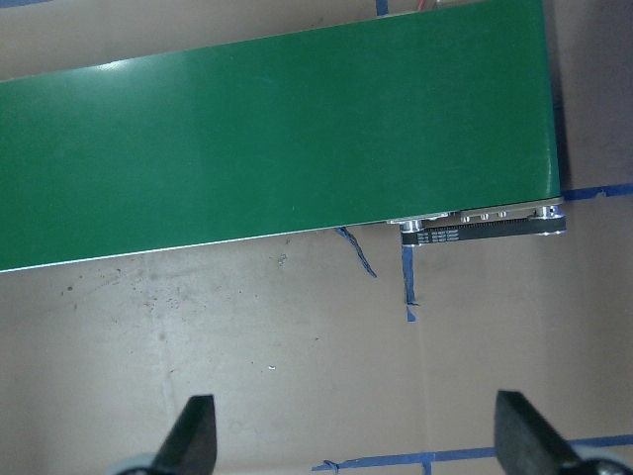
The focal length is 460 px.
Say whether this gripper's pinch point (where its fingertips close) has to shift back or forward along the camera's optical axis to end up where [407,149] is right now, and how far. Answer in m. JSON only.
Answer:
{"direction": "forward", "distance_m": 0.191}

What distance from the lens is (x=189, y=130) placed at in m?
0.36

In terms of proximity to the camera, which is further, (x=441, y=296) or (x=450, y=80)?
(x=441, y=296)

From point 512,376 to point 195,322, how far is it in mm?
310

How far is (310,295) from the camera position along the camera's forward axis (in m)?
0.44

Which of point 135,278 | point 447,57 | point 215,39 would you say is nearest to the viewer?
point 447,57

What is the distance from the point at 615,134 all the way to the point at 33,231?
506 mm

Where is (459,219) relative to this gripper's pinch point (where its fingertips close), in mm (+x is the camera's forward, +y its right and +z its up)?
(203, 98, 72)

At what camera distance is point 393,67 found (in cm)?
34.5

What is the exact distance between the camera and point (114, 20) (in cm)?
42.1

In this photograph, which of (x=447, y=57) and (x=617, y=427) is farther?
(x=617, y=427)

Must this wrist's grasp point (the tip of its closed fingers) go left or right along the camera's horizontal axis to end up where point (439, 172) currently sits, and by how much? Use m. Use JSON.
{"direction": "right", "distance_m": 0.079}

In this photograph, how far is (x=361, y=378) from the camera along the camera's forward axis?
17.49 inches

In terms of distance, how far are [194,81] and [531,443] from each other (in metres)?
0.33

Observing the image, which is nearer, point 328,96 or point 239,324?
point 328,96

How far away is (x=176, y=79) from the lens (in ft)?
1.16

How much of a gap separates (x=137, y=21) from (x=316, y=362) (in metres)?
0.36

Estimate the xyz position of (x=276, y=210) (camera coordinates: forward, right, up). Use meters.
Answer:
(0.358, -0.036, 0.019)

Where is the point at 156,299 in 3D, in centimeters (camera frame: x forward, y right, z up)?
(44.6, -16.2, -6.3)

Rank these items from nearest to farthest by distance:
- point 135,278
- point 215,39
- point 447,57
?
point 447,57 < point 215,39 < point 135,278

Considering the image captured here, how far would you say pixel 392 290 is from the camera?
0.43 meters

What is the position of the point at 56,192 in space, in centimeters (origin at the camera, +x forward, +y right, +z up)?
(36.7, -21.4, 3.4)

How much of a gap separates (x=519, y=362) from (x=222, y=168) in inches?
12.86

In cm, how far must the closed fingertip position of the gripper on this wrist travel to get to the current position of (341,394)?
30.3

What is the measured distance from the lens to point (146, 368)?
0.45 metres

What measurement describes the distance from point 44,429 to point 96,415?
2.36 inches

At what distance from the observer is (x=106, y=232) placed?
1.202 feet
